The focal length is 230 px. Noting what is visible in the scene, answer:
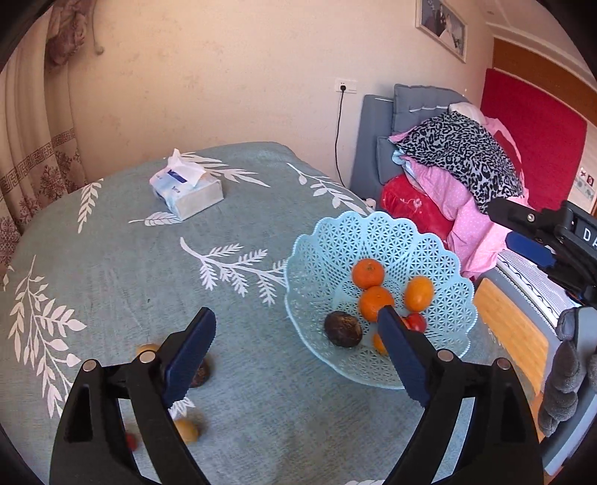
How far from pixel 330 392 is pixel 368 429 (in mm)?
54

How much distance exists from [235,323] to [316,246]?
0.127m

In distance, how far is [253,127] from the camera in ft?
3.593

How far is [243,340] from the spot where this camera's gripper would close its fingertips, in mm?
117

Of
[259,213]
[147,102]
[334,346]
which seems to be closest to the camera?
[334,346]

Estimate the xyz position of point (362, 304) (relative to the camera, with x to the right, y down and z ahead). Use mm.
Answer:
(69, 60, 228)

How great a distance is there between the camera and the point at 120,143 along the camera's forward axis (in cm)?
76.8

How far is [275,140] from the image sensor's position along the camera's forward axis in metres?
1.216

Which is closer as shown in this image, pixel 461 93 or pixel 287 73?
pixel 287 73

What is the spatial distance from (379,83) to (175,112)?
133.3cm

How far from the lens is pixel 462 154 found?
0.956m

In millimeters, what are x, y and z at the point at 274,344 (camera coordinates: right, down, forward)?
(-21, 98, 215)

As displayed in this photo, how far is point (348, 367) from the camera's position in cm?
17.1

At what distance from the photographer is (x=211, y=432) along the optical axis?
14.1 cm

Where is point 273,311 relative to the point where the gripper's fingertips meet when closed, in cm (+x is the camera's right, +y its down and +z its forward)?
(-2.4, 3.6, 11.4)

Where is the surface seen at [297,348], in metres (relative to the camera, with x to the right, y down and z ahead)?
(0.001, 0.102, 0.215)

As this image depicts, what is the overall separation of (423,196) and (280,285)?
129.1 centimetres

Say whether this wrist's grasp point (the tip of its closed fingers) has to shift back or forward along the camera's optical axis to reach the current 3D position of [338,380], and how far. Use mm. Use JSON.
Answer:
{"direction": "forward", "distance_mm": 60}

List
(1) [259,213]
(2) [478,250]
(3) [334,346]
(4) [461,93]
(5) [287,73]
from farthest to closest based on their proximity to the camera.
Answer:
(4) [461,93]
(5) [287,73]
(2) [478,250]
(1) [259,213]
(3) [334,346]

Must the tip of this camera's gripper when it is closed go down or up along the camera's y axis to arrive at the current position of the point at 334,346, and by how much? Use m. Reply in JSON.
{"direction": "down", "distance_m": 0.060}

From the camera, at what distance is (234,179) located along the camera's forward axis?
443 millimetres

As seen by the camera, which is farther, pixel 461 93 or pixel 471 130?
pixel 461 93

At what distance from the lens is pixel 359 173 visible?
159.2cm

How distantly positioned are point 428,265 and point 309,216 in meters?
0.200

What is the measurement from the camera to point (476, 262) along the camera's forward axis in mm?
916

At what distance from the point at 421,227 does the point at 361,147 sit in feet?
2.289

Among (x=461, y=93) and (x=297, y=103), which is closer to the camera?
(x=297, y=103)
